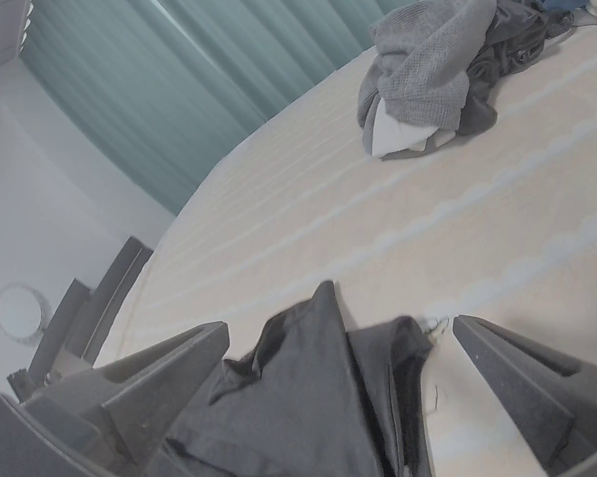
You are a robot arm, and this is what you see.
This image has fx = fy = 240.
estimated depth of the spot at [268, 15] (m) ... 1.03
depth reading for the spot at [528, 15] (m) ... 0.12
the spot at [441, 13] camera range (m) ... 0.17
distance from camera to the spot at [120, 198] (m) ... 2.12
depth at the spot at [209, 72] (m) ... 1.35
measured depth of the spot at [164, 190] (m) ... 2.30
